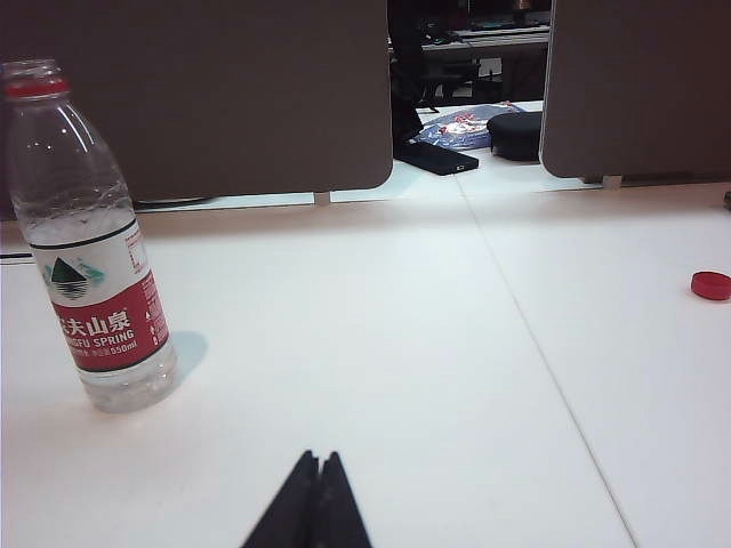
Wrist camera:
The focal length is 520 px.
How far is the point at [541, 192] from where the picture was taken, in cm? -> 72.5 cm
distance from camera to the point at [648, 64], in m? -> 0.628 m
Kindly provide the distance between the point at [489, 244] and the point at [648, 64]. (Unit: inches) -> 11.9 in
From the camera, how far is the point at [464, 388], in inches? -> 14.3 in
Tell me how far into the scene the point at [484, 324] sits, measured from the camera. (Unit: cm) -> 43.5 cm
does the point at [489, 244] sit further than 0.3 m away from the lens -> yes
